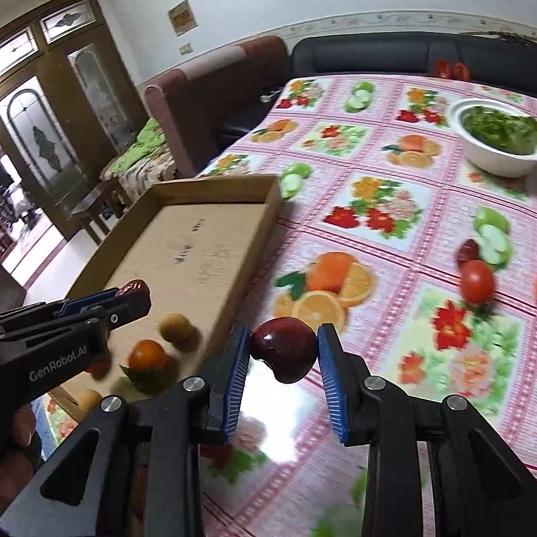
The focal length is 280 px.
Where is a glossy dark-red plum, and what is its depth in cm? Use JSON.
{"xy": [284, 348], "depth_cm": 10.9}
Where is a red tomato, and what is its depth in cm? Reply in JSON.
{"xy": [477, 281], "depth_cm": 16.2}
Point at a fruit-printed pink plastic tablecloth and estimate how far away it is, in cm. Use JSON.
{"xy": [388, 173], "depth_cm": 30.5}
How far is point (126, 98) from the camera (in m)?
2.459
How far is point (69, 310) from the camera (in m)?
0.148
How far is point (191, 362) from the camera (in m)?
0.205
